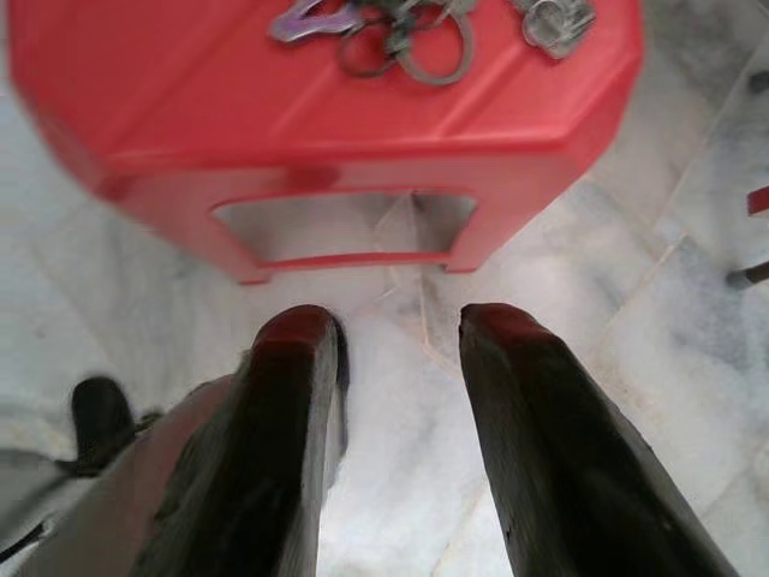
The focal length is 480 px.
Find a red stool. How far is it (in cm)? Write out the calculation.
Position in the image: (180, 113)
Edges: (48, 141), (609, 141)
Apparent size = 609 - 48 = 561 px
Physical size ≈ 23.0 cm
Distance from the camera = focal length × physical size / apparent size = 480 × 23.0 / 561 = 19.7 cm
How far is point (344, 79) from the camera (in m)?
0.187
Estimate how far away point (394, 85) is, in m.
0.187
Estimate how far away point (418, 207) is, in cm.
62.3
